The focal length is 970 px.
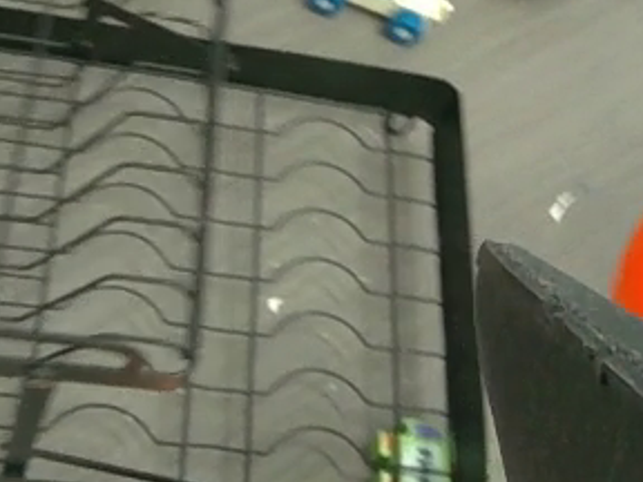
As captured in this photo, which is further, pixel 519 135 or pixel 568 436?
pixel 519 135

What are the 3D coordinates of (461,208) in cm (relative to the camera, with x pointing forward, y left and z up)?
(63.1, -8.8, 2.2)

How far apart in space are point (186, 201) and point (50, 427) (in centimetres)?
16.1

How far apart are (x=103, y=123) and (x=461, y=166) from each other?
0.236 m

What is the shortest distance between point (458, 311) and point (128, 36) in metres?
0.271

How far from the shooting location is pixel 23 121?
1.968 feet

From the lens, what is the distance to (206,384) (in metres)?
0.579

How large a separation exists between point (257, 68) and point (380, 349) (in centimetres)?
20.0

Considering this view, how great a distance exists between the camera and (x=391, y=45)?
0.735 meters

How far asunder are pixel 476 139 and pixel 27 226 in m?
0.333

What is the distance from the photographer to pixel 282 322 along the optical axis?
606 mm

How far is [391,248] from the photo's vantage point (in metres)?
0.646

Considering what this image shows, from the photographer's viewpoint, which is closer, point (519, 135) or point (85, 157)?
point (85, 157)

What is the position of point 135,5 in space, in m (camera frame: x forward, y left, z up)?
(0.684, 0.137, 0.172)

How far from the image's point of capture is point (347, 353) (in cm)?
61.8

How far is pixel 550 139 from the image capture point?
0.742 m

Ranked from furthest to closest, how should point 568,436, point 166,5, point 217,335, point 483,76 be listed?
point 483,76, point 166,5, point 217,335, point 568,436

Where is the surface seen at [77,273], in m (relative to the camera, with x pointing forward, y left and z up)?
(0.578, 0.148, -0.019)

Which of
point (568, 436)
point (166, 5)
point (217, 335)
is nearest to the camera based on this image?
point (568, 436)

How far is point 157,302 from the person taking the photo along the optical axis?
0.587 meters

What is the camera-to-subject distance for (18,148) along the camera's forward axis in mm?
598

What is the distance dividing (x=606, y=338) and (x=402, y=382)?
53.1cm
